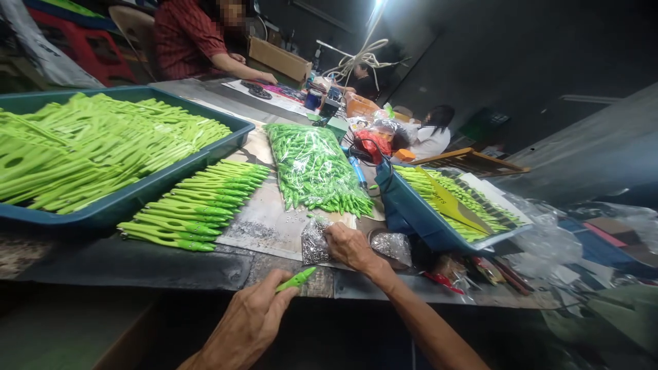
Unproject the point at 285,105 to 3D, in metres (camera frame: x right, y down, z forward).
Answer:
(-0.218, -0.597, 0.912)

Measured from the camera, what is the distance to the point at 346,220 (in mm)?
407

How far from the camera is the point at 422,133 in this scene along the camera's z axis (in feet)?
4.592

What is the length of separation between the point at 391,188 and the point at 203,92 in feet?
2.860

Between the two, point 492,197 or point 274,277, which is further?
point 492,197

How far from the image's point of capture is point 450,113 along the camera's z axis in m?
1.306

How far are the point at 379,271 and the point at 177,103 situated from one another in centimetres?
70.1

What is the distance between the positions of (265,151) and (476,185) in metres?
0.765

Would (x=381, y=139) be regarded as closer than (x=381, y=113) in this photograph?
Yes

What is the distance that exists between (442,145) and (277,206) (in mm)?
1637

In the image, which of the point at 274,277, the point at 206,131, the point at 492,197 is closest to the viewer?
the point at 274,277

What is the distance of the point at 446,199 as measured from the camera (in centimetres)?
40.1

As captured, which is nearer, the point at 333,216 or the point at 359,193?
the point at 333,216

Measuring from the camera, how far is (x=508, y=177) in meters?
1.128

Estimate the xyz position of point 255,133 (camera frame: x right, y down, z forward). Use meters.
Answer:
(-0.240, -0.242, 0.561)

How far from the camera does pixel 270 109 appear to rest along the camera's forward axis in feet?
2.604

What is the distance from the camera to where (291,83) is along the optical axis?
126.7 centimetres

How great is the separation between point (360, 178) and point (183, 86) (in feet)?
2.700

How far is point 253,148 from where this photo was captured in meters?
0.498

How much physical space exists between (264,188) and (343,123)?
0.572 metres

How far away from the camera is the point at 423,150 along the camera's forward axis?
1.418 metres

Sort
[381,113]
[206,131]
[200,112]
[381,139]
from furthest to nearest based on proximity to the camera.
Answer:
[381,113] > [381,139] > [200,112] > [206,131]

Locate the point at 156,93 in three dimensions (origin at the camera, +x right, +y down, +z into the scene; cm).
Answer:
(-43.6, -31.6, 42.0)
